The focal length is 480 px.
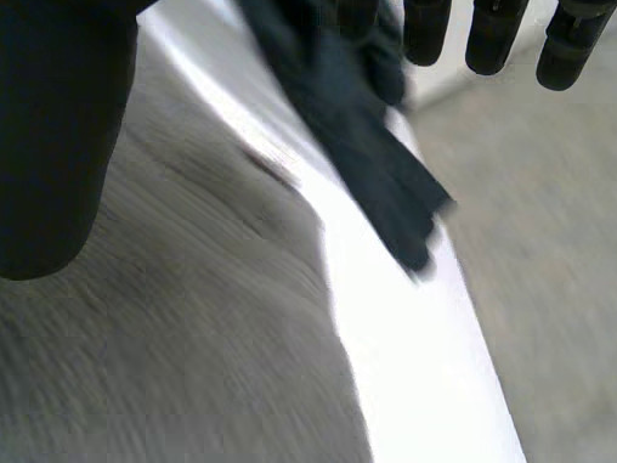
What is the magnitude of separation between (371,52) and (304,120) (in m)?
0.22

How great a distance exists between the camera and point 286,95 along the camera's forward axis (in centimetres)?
41.5

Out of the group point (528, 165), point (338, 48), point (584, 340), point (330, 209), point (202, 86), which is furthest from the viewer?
point (528, 165)

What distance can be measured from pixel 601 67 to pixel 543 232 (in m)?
0.29

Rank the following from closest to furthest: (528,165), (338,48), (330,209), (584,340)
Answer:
(330,209) < (338,48) < (584,340) < (528,165)

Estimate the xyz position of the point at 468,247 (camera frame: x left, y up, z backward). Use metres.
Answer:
(-0.253, -0.025, -0.744)

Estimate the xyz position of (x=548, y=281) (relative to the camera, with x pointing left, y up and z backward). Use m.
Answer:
(-0.337, -0.070, -0.651)

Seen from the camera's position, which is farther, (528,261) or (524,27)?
(524,27)

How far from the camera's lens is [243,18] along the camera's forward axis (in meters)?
0.41

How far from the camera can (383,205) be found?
472 mm

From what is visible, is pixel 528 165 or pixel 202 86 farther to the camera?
pixel 528 165

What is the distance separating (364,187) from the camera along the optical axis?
456 mm

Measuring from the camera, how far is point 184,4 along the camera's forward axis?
354 mm

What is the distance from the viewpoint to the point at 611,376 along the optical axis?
562 millimetres

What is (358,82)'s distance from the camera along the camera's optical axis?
53.2 centimetres

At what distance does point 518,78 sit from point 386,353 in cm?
64.8

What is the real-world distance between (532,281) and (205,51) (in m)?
0.54

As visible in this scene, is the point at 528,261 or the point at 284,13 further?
the point at 528,261

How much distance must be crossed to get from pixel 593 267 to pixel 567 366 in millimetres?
137

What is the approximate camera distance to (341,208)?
1.371ft

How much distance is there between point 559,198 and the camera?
2.251 feet

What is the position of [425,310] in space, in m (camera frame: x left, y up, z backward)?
(-0.122, -0.082, -0.489)

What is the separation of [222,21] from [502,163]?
54.1 cm
